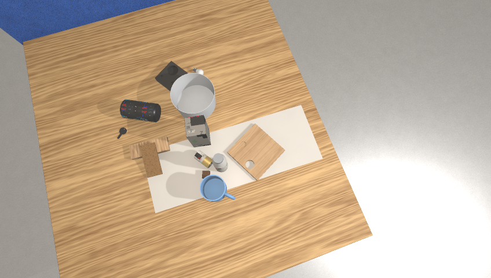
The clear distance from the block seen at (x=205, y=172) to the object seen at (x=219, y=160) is 21 millimetres.
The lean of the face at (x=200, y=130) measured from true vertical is 90 deg.
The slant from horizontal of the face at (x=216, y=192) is 0 deg.
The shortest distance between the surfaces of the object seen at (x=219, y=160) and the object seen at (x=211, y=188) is 21 millimetres.
